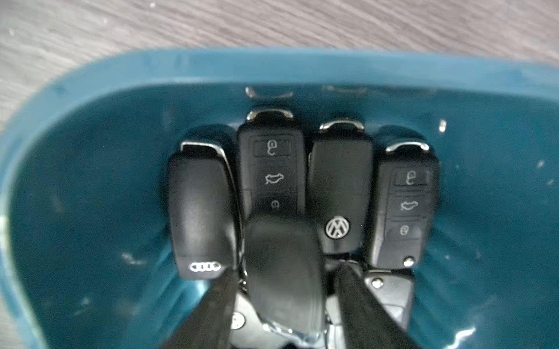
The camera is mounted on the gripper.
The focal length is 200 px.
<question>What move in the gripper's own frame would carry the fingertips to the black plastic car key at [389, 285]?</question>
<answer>Travel 5.7 cm to the right, 1.4 cm down and 0.6 cm forward.</answer>
